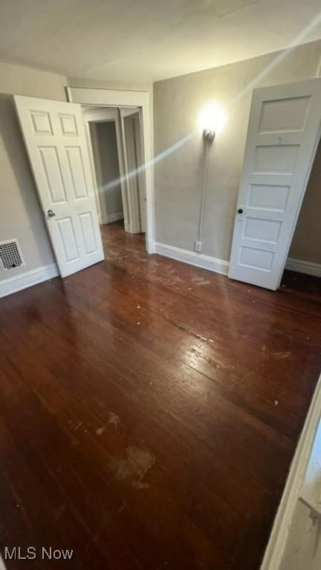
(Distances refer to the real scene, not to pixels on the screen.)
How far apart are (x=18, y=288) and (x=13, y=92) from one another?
2125 mm

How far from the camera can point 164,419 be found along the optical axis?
5.27 feet

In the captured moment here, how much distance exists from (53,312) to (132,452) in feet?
5.78

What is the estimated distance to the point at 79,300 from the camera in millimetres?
2893

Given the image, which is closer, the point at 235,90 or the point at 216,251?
the point at 235,90

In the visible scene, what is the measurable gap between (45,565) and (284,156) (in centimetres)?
327

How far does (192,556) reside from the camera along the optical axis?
3.51 ft

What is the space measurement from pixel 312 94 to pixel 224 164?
997 mm

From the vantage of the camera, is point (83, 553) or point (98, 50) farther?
point (98, 50)

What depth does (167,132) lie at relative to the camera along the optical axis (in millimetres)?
3283

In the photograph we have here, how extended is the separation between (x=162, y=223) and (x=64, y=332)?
7.49ft

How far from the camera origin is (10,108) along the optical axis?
8.39 ft

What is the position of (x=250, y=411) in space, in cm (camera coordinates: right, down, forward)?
(60, 85, 165)

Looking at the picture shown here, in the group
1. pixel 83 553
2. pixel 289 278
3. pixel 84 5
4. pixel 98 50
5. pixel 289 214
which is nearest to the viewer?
pixel 83 553

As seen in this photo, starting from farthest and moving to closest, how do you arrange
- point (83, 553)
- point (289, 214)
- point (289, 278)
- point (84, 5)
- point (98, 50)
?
point (289, 278) → point (289, 214) → point (98, 50) → point (84, 5) → point (83, 553)

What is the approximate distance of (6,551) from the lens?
3.58 feet

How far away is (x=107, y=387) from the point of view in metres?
1.83

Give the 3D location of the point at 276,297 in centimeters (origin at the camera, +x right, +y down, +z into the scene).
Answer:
(133, 15, 284)

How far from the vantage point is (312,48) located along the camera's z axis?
6.90ft

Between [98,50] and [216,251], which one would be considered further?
[216,251]

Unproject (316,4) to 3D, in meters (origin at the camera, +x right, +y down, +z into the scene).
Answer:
(0.94, -1.69, 1.48)

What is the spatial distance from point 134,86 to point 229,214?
2013mm

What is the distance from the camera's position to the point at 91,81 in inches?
113
